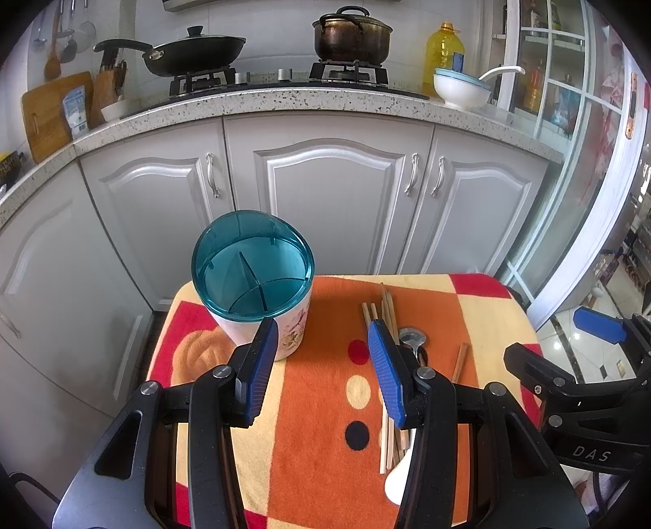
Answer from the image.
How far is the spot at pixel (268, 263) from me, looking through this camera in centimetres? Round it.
about 28 cm
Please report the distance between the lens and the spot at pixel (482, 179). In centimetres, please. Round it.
about 53 cm
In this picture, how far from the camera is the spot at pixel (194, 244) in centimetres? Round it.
about 62 cm
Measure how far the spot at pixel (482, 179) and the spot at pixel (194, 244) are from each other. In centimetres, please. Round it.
about 79 cm
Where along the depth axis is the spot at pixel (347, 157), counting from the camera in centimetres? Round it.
about 49 cm
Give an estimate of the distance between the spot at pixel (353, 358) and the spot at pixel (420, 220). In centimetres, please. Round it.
about 45 cm
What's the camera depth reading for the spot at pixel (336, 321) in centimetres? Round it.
about 33 cm
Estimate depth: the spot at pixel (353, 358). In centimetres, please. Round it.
about 29 cm
